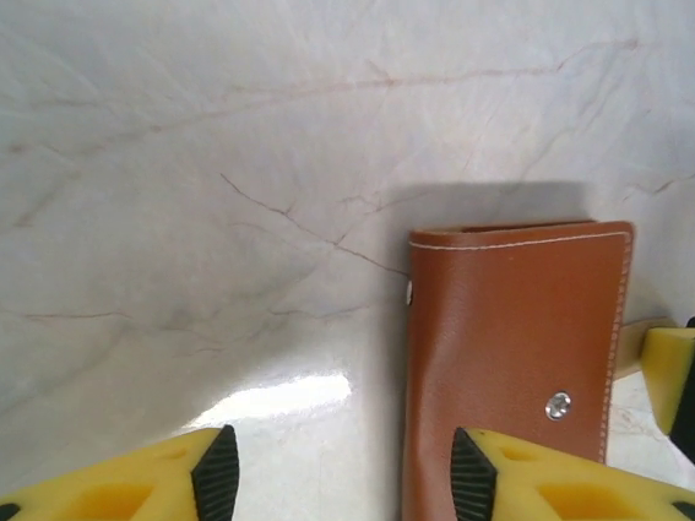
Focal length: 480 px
Let me know whether the metal snap near (558, 406) is farther from the camera than 3 in. Return a boolean. True
What distance separates point (390, 112) from the metal snap near (558, 406)? Roughly is fine. 4 in
From the camera, how far is point (390, 112)? Roughly is fine. 4 in
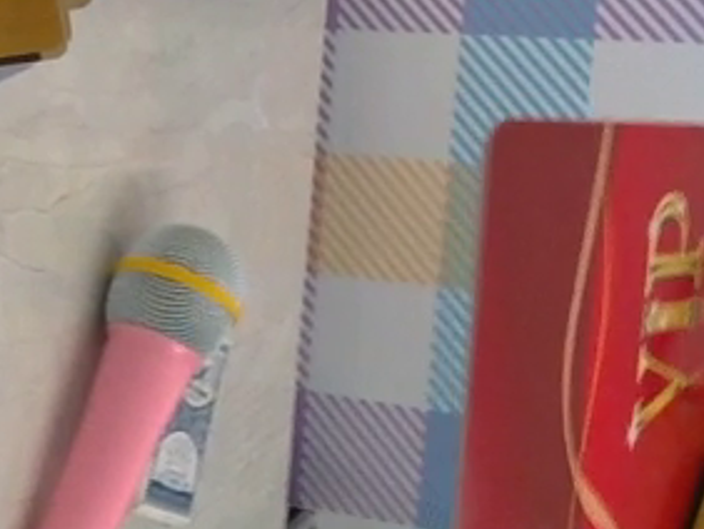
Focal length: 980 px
Let me know whether point (51, 116) is farther from the camera than 20 in. Return a boolean. False
What distance separates point (532, 145) from point (51, 116)? Roughly is fine. 10 in
From the camera, how far is point (185, 183)? Roughly is fine. 17 in
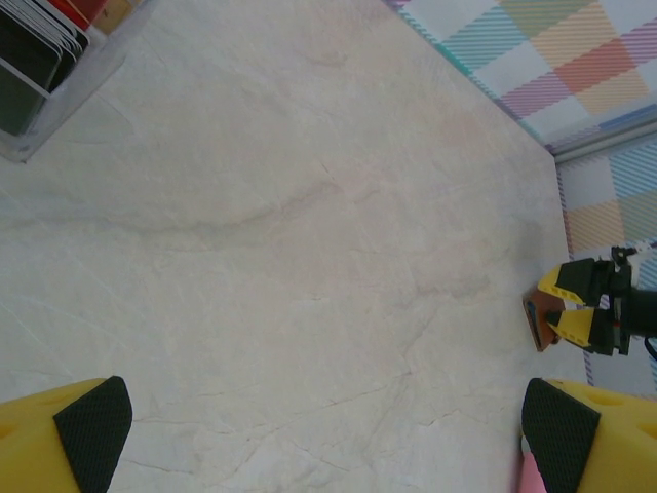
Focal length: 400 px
Let me know whether the credit cards near (26, 62) is farther from the camera than 11 in. Return a boolean. False
What distance separates point (172, 172) from the credit cards near (26, 62)? Roughly is fine. 4 in
From the camera, how far is point (316, 433)? Roughly is fine. 11 in
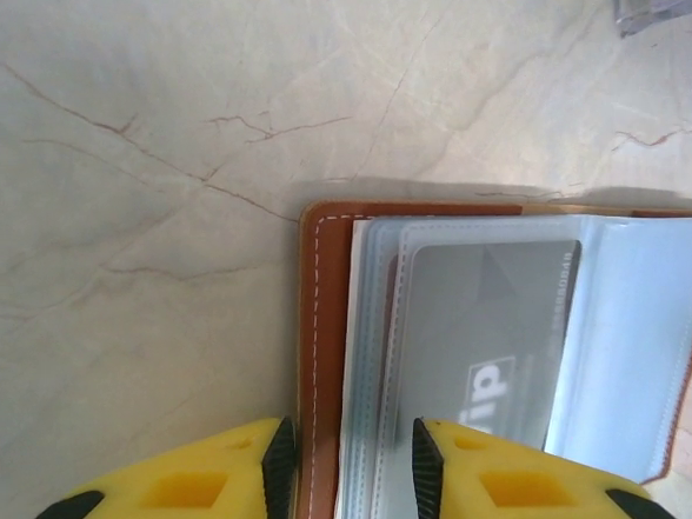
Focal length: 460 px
Let me know whether the grey card near (486, 339) is farther from the camera than 2.2 in. Return a boolean. True
What distance separates point (325, 385) from point (612, 364)? Roughly is fine. 4 in
From the camera, how far is point (618, 92)? Roughly is fine. 5 in
